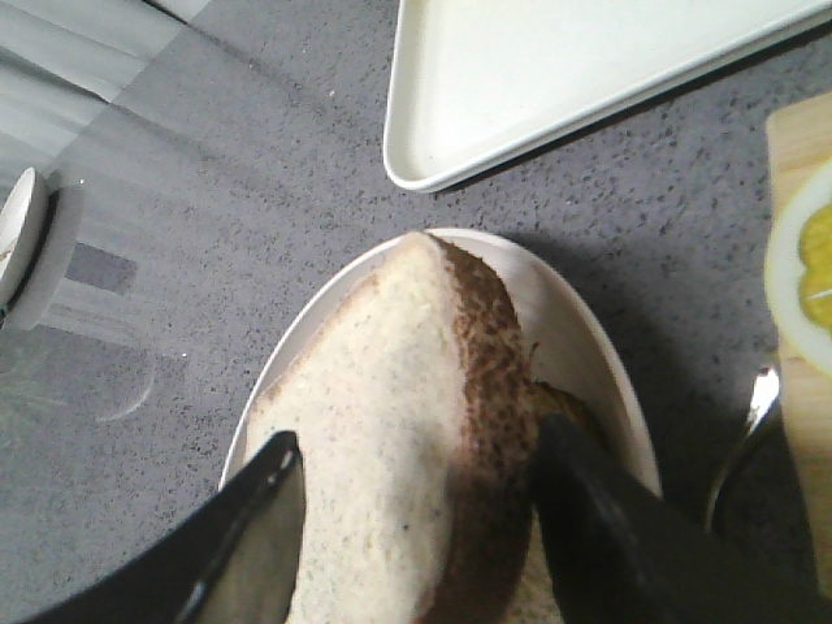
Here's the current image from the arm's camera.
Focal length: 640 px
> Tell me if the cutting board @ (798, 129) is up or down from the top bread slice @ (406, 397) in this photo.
Up.
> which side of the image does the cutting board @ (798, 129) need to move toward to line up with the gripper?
Left.
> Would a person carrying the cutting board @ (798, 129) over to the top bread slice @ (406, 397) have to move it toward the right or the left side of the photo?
Left.
